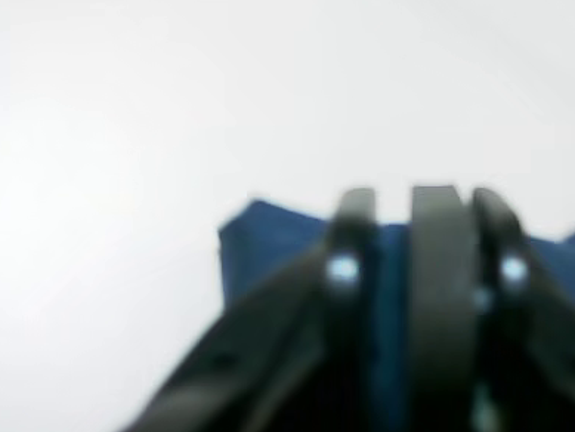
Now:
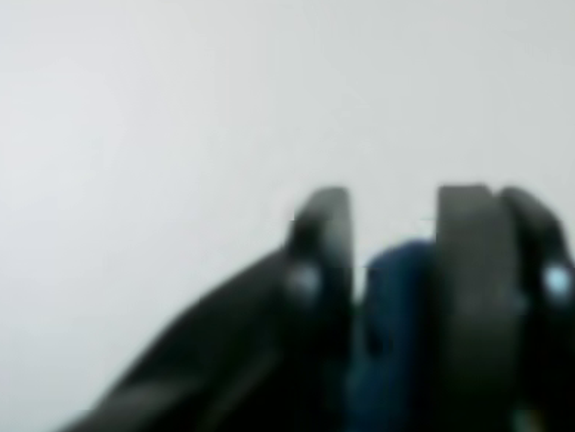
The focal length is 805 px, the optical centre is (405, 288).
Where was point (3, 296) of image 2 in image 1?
out of view
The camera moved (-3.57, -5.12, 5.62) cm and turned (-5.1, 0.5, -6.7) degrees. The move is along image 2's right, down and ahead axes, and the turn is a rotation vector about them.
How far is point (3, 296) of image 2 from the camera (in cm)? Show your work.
In image 1: out of view, so can't triangulate
Depth by eye ≈ 15.0 cm
